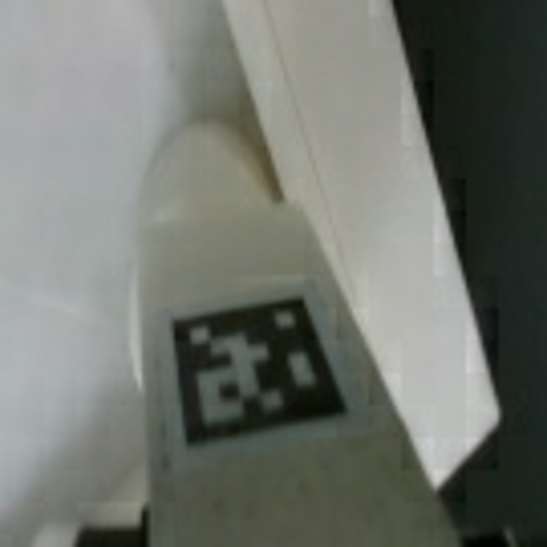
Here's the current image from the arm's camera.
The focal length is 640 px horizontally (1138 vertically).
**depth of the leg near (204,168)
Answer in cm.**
13.4

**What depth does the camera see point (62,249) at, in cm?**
14.6

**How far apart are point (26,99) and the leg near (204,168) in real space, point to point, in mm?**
41

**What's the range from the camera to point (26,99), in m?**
0.138

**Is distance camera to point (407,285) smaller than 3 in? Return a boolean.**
false

